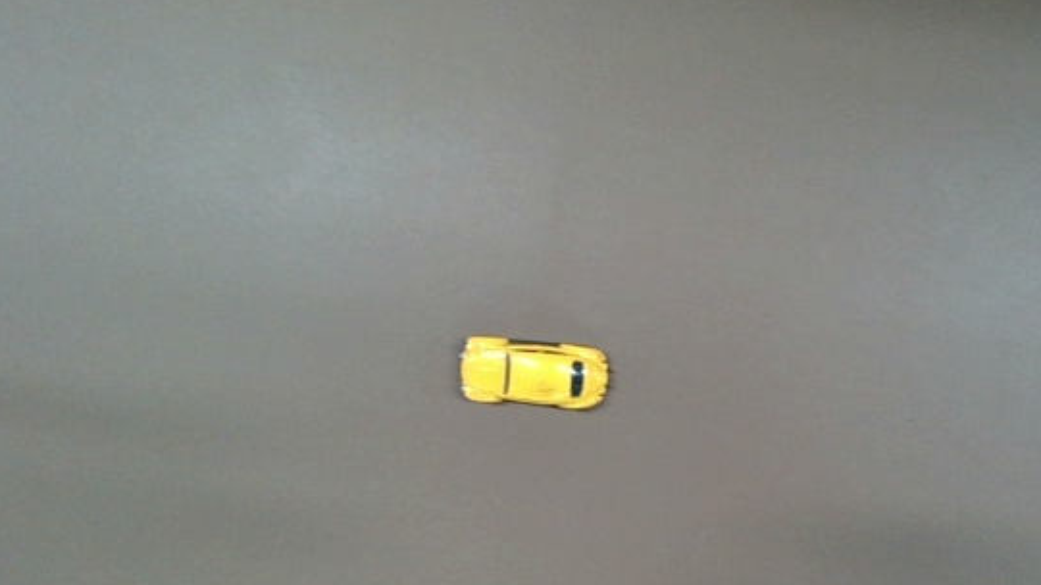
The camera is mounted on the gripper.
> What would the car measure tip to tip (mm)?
roughly 108 millimeters
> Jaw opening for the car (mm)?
roughly 44 millimeters
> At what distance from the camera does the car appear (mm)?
roughly 528 millimeters
